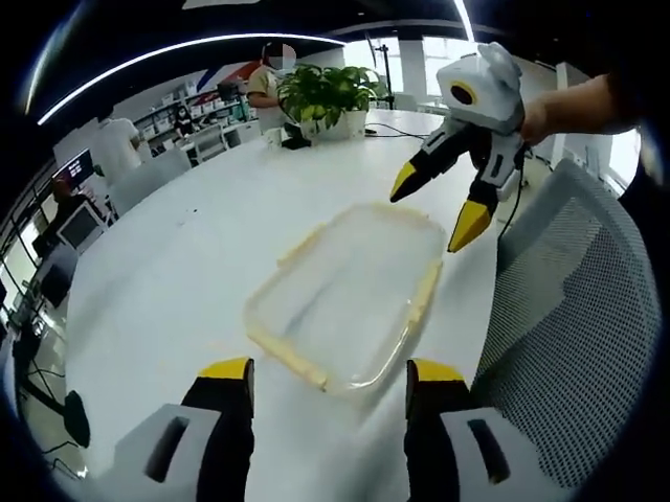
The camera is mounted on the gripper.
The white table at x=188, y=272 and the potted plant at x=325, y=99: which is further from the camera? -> the potted plant
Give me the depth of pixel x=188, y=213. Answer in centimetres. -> 45.2 cm
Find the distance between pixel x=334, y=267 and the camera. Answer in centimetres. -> 26.6 cm
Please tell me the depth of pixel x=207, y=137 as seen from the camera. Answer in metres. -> 2.442 m
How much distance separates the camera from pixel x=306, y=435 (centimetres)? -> 13.2 cm
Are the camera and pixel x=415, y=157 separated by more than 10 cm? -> yes
